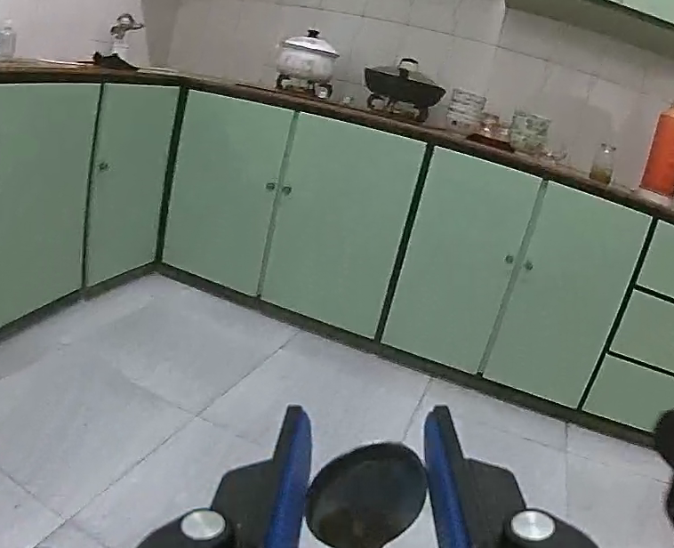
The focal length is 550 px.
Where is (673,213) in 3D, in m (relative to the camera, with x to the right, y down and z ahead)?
(0.998, -0.188, 1.407)

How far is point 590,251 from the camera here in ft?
5.026

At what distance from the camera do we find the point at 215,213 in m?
1.977

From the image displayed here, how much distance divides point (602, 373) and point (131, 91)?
5.874 feet

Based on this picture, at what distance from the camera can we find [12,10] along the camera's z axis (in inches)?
60.63

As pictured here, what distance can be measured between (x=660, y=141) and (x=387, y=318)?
3.533 ft

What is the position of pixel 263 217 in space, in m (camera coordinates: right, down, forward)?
(-0.258, -0.198, 1.908)

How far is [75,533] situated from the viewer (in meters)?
0.884

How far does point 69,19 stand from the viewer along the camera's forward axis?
5.958 feet

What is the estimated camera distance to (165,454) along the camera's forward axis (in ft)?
3.860

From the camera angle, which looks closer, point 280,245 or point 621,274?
point 621,274

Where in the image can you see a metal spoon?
(364, 499)

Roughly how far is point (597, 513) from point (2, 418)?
5.073 feet

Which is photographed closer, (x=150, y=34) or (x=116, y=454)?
(x=116, y=454)

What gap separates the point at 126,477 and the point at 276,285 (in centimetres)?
100.0

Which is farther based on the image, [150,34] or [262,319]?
[150,34]

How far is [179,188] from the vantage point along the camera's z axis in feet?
6.580

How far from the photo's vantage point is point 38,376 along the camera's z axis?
1.308 m
